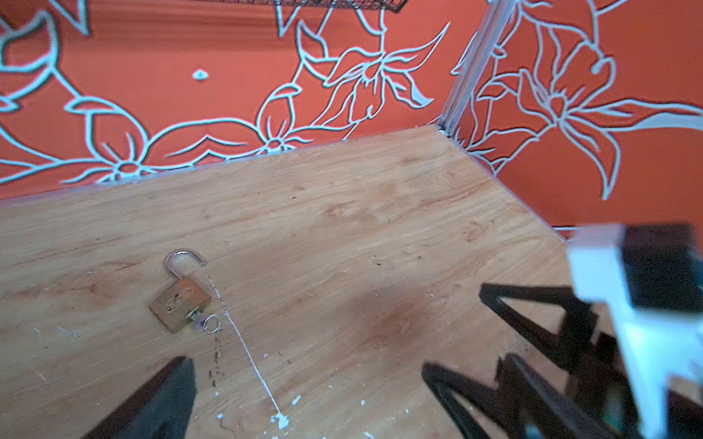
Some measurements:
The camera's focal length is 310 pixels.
Operator: For this photo, is the point at column 283, row 42 or the point at column 286, row 351 closer to the camera?
Robot: point at column 286, row 351
Operator: Which lies at a shorter distance from the camera: the point at column 626, row 356 or the inserted silver key @ column 205, row 323?
Robot: point at column 626, row 356
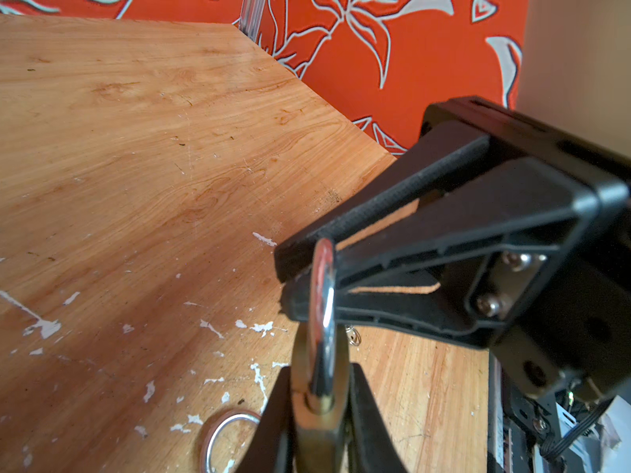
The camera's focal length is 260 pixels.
Operator: For this photo, is the point at column 7, row 130 or the point at column 393, row 269 closer to the camera?
Robot: point at column 393, row 269
Operator: Which lies at a shorter distance from the camera: the point at column 425, row 222 or the point at column 220, row 222?
Robot: point at column 425, row 222
